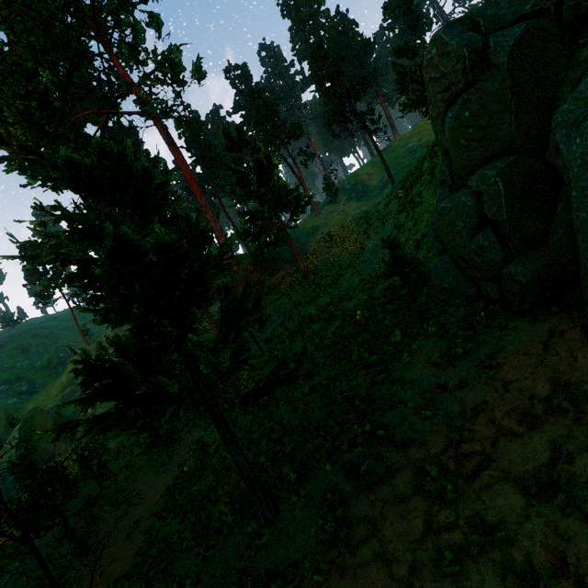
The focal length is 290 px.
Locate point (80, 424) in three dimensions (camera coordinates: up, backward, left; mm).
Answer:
(-2486, -5621, 4084)

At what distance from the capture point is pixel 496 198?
1072 cm

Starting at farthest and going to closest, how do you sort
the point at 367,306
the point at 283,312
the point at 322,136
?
1. the point at 322,136
2. the point at 283,312
3. the point at 367,306

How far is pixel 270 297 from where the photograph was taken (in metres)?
8.77

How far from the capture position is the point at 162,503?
1522 cm

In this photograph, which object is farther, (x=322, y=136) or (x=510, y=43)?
(x=322, y=136)

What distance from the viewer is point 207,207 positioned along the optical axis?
37344 mm

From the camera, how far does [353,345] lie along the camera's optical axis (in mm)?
13227

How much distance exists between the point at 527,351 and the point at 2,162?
5247 cm

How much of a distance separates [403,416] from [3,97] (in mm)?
54661

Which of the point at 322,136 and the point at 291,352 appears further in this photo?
the point at 322,136

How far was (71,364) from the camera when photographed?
193 feet

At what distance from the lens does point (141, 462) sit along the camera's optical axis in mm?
20656

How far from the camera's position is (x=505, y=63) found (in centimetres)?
1112

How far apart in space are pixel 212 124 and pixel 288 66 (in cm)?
2603

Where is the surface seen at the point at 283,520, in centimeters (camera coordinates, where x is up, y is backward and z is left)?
(-613, -796, 29)

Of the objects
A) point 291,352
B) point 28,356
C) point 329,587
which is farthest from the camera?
point 28,356

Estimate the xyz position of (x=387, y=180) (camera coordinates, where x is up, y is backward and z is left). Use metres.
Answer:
(20.27, -52.53, -16.66)

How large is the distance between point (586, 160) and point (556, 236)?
8.98 ft

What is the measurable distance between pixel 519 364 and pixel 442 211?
7.40m

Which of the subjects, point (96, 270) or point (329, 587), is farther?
point (329, 587)

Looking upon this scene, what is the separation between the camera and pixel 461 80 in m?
12.1

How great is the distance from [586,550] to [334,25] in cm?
8652
